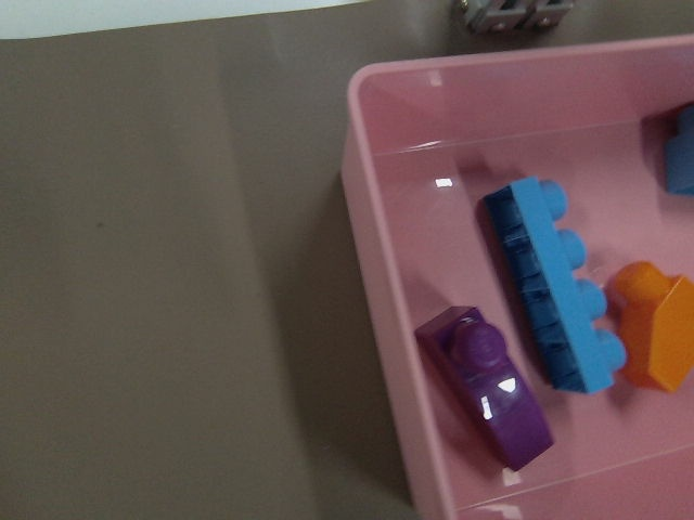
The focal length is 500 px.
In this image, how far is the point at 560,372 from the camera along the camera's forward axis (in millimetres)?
304

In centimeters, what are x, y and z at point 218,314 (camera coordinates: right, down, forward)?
(-7.5, 3.0, 29.3)

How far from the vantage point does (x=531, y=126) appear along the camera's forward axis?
31.8cm

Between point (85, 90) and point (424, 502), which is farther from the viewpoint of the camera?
point (85, 90)

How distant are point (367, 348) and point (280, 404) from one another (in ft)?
0.198

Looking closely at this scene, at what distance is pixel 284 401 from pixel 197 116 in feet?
0.580

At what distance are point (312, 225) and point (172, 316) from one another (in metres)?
0.097

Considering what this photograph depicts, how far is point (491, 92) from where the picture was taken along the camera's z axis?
25.4 cm

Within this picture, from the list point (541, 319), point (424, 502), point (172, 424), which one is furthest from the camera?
point (541, 319)

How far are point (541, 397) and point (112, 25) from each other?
1.141ft

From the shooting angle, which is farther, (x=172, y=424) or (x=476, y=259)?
(x=476, y=259)

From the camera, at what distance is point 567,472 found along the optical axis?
0.312m

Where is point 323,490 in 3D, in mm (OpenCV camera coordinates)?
(-14, 131, 291)

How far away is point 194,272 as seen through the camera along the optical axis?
29.3 cm

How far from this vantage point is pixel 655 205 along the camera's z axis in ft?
1.112

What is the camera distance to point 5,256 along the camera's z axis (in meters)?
0.280

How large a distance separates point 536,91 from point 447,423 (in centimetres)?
19.4

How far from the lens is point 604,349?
11.47 inches

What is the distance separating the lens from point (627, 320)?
317 mm

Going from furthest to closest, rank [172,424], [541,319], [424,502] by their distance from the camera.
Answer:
[541,319]
[172,424]
[424,502]

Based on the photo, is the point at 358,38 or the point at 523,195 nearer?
the point at 523,195

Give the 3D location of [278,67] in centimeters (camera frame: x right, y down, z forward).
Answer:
(-4.3, -12.1, 31.2)

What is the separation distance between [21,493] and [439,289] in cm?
26.0
